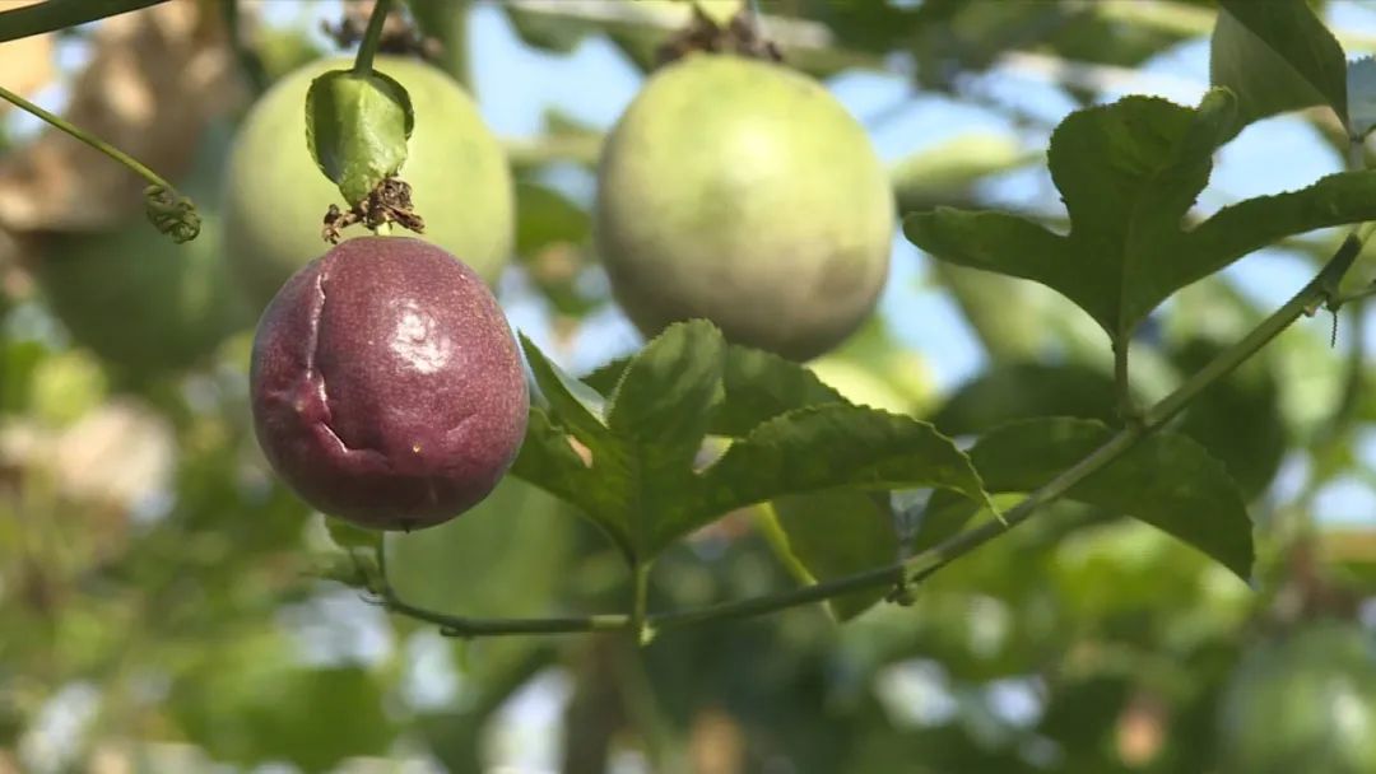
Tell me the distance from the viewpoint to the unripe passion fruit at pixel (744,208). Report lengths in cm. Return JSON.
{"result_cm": 65.6}
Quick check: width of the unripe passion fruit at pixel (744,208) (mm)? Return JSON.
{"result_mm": 66}
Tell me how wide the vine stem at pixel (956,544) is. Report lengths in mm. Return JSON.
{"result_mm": 3}
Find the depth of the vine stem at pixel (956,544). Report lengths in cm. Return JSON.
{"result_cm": 54.2}
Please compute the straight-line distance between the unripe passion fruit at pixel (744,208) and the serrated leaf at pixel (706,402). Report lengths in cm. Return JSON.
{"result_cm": 14.2}
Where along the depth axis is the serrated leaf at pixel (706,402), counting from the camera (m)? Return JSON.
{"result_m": 0.520}
